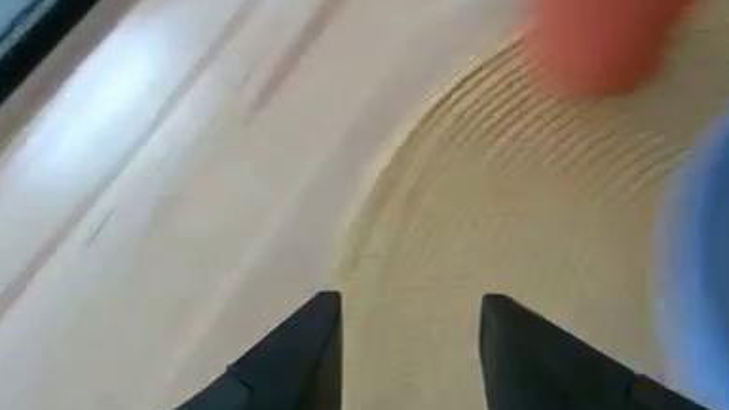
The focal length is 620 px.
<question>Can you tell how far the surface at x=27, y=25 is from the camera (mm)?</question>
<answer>354</answer>
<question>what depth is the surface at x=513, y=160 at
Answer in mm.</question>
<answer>269</answer>
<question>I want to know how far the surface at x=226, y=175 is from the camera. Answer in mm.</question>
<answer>297</answer>
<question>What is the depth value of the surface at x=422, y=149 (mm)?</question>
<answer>280</answer>
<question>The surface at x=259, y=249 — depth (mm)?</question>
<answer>272</answer>
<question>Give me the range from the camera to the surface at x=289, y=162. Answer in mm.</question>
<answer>294</answer>
